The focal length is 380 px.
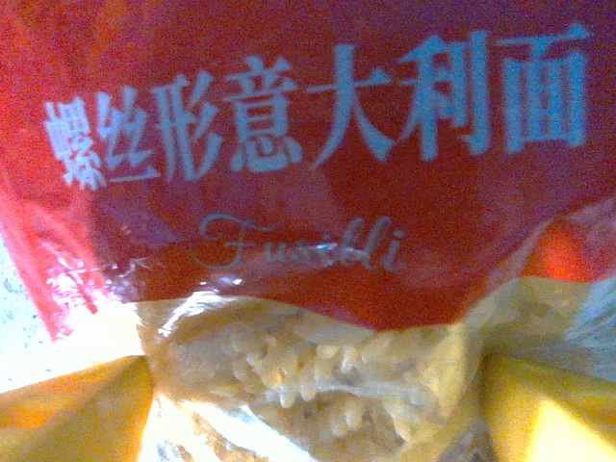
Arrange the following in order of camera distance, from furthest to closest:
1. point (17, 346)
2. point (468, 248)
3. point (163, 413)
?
point (17, 346), point (163, 413), point (468, 248)

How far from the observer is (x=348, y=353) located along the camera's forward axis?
7.5 centimetres

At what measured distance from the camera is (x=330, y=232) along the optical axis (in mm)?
70

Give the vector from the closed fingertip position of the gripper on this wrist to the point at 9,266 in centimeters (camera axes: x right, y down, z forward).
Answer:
(-9.8, -2.5, 2.7)

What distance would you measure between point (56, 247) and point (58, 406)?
3.2 centimetres

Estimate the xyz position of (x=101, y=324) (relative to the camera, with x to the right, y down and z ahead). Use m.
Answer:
(-0.049, 0.021, 0.087)

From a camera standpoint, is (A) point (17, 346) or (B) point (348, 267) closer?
(B) point (348, 267)

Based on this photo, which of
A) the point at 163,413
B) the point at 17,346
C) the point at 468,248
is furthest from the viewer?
the point at 17,346

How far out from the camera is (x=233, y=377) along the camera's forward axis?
0.080 m

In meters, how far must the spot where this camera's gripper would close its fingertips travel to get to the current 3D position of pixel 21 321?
0.104

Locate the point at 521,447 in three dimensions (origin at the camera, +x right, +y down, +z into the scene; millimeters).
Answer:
(43, 43, 75)

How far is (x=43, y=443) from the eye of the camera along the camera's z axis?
57 mm

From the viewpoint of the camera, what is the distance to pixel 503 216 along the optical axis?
0.217ft

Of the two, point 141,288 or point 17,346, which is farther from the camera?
point 17,346

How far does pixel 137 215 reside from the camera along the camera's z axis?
0.074 meters

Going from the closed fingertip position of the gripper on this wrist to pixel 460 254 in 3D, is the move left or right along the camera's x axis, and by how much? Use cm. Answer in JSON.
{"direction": "right", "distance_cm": 2.6}

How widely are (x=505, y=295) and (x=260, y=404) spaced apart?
5.5cm

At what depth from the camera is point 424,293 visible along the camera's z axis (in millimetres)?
72

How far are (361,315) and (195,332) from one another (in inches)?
1.39

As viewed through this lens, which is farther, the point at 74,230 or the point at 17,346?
the point at 17,346

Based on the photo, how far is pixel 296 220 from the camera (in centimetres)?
6.9

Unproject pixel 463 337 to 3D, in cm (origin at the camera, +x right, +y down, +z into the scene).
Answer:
(3.1, 2.1, 7.5)

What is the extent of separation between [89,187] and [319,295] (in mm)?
50

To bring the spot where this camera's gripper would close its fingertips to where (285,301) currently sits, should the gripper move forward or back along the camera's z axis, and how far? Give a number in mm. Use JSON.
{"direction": "back", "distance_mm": 17}

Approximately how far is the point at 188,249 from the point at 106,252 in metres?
0.018

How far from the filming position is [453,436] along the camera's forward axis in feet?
0.275

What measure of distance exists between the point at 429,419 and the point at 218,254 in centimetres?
5.6
